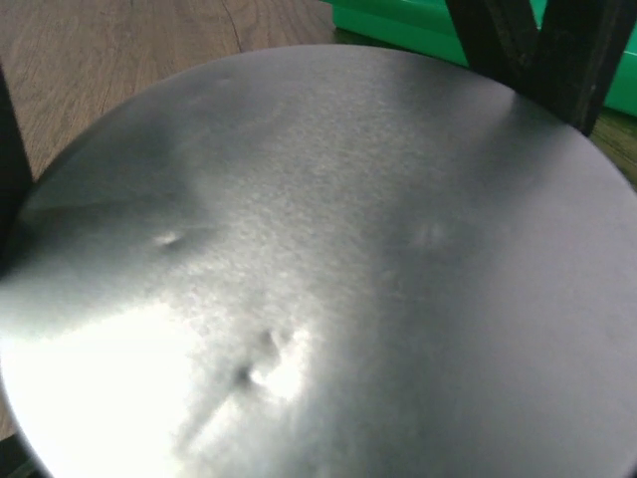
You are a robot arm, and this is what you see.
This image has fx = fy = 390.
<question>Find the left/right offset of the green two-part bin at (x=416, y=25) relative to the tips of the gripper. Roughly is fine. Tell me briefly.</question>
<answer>Something like 2 in to the right.</answer>
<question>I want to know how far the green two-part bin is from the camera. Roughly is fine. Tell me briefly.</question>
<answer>8 in or so.</answer>
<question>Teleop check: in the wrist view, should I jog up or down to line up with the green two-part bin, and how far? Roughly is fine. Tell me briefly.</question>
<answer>Go 3 in up.</answer>
